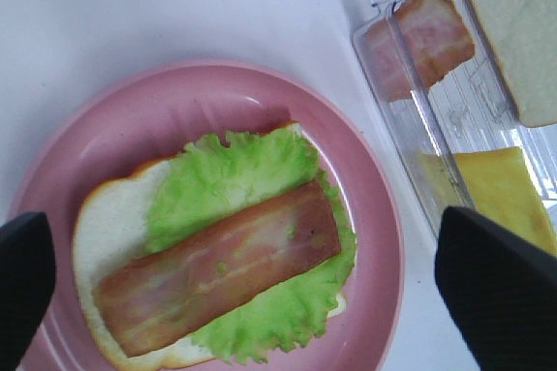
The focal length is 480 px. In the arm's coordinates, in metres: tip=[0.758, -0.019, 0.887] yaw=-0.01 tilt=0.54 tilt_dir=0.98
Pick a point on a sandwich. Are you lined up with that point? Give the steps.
Sandwich: pixel (174, 296)
Spot straight below the gripper: (163, 201)
Gap right in the picture ≈ 0.005 m
Gap up in the picture ≈ -0.043 m
Picture right, in the arm's axes = (cos(yaw), sin(yaw)) = (cos(-0.01), sin(-0.01)) = (1.000, -0.010)
Picture up, in the arm's axes = (-sin(yaw), cos(yaw)) = (0.010, 1.000)
Move = gap right × picture right + gap up × picture up = 0.005 × (1.000, -0.010) + (-0.043) × (0.010, 1.000) = (0.005, -0.043) m
Target = tip + move = (0.758, -0.019) + (0.005, -0.043) = (0.763, -0.062) m
Distance to move = √(0.005² + (-0.043)²) = 0.043 m
Lined up (within 0.02 m)? 0.043 ≥ 0.02, so no
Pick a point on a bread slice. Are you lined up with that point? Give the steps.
Bread slice: pixel (514, 4)
Spot straight below the gripper: (163, 201)
Gap right in the picture ≈ 0.222 m
Gap up in the picture ≈ 0.124 m
Picture right, in the arm's axes = (cos(yaw), sin(yaw)) = (cos(-0.01), sin(-0.01)) = (1.000, -0.010)
Picture up, in the arm's axes = (-sin(yaw), cos(yaw)) = (0.010, 1.000)
Move = gap right × picture right + gap up × picture up = 0.222 × (1.000, -0.010) + 0.124 × (0.010, 1.000) = (0.223, 0.122) m
Target = tip + move = (0.758, -0.019) + (0.223, 0.122) = (0.981, 0.103) m
Distance to move = √(0.223² + 0.122²) = 0.254 m
Lined up (within 0.02 m)? 0.254 ≥ 0.02, so no
